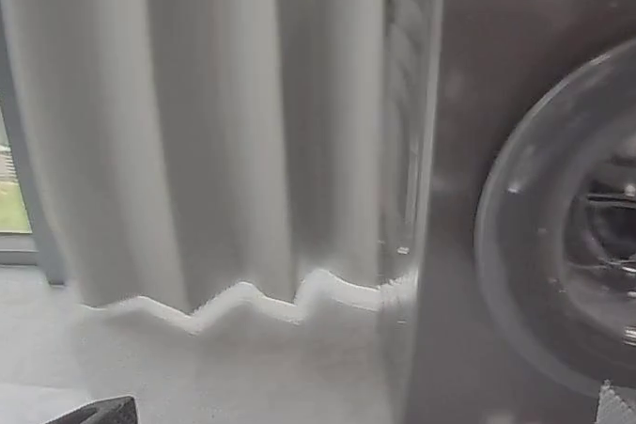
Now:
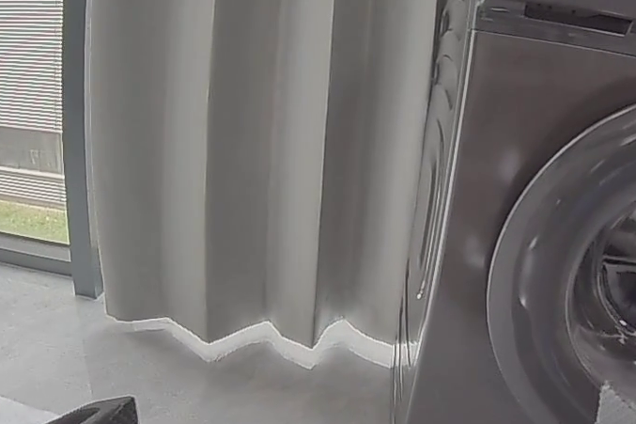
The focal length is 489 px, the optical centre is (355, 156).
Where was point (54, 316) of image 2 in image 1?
[29, 312]
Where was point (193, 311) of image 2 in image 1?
[169, 285]
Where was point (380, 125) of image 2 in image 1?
[338, 69]
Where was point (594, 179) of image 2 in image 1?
[577, 119]
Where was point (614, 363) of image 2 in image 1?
[607, 295]
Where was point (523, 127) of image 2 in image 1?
[502, 72]
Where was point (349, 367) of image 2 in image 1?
[336, 316]
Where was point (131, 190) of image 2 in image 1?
[85, 171]
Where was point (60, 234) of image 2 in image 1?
[19, 218]
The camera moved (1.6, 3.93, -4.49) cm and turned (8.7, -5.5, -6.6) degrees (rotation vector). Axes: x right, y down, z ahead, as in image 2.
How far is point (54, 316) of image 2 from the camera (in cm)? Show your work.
Match in image 1: (29, 312)
Lens distortion: too large to triangulate
Depth by eye: about 103.2 cm
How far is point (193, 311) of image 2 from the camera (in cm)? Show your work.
Match in image 1: (169, 285)
Lens distortion: too large to triangulate
Depth by eye: about 100.9 cm
